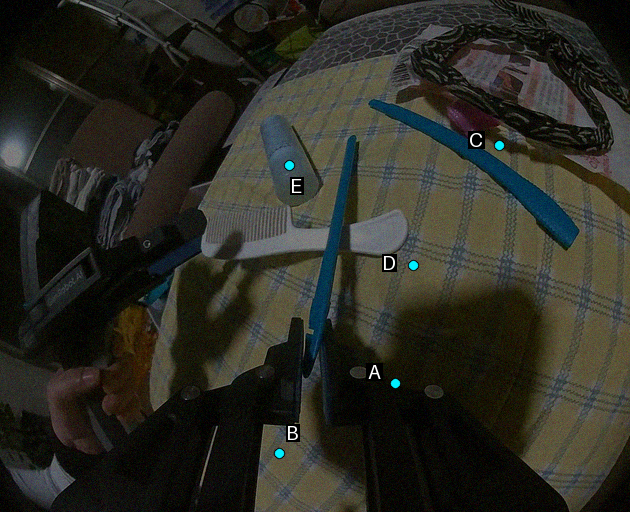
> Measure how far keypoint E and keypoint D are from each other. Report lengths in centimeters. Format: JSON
{"value_cm": 11.8}
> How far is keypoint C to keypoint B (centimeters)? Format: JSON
{"value_cm": 25.7}
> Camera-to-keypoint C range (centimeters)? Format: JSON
{"value_cm": 11.1}
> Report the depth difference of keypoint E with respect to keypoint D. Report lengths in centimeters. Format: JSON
{"value_cm": 5.1}
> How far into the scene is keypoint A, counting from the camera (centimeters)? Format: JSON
{"value_cm": 11.0}
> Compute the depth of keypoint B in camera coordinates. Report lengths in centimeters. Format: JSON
{"value_cm": 12.8}
